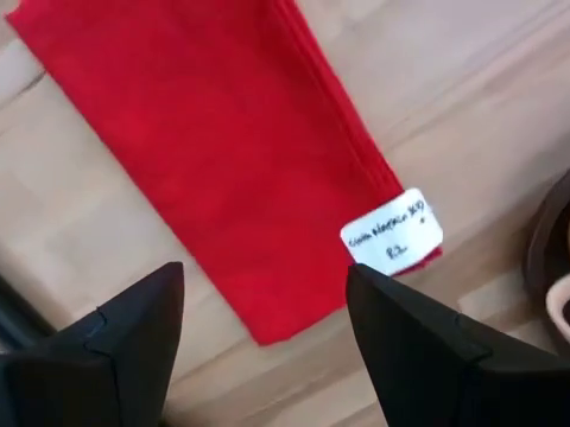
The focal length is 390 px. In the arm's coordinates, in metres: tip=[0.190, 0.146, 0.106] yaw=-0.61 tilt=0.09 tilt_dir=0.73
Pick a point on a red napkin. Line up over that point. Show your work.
Red napkin: at (198, 81)
Going straight down, the gripper lands at: (252, 201)
Offset right in the picture ≈ -0.027 m
Offset up in the picture ≈ 0.063 m
Picture right, in the arm's axes = (cos(yaw), sin(yaw)) = (cos(-0.61), sin(-0.61)) = (0.820, -0.573)
Picture up, in the arm's axes = (-sin(yaw), cos(yaw)) = (0.573, 0.820)
Move = offset right × picture right + offset up × picture up = -0.027 × (0.820, -0.573) + 0.063 × (0.573, 0.820) = (0.014, 0.067) m
New position = tip + move = (0.190, 0.146) + (0.014, 0.067) = (0.204, 0.213) m
Distance to move = √(0.014² + 0.067²) = 0.068 m
Already lined up (within 0.02 m)? 0.068 ≥ 0.02, so no
